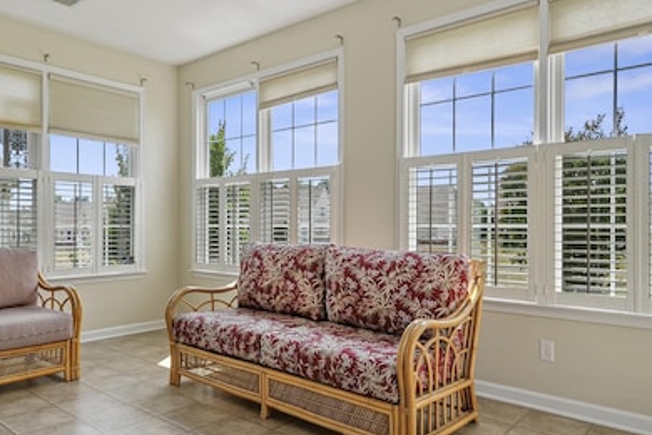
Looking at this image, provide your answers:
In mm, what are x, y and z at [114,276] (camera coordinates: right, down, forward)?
(-2152, 603, 5034)

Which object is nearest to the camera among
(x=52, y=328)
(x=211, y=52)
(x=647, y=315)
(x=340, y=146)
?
(x=647, y=315)

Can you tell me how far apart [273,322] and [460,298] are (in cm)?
121

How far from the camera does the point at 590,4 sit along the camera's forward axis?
3.17 metres

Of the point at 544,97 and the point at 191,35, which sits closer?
the point at 544,97

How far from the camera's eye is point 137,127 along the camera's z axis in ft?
17.4

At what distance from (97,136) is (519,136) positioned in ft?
12.6

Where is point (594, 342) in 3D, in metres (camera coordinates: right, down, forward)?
(1.55, 0.72, 3.08)

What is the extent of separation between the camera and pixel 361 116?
4.09 meters

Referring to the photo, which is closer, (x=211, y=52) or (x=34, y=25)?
(x=34, y=25)

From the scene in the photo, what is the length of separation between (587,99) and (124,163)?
166 inches

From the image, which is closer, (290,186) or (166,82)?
(290,186)

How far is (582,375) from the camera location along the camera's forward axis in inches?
123

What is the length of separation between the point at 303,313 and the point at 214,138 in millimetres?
2677

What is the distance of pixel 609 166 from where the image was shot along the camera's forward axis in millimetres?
3051

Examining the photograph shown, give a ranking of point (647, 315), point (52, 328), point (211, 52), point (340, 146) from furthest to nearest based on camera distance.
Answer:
point (211, 52)
point (340, 146)
point (52, 328)
point (647, 315)

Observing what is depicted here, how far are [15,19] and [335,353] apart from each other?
13.3 ft

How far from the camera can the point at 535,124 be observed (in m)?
3.34

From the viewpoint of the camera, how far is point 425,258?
3130mm

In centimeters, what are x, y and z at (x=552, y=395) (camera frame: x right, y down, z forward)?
(138, 109, 322)

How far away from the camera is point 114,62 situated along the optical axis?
201 inches

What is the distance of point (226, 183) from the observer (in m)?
5.19

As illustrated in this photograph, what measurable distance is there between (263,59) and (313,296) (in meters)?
2.49
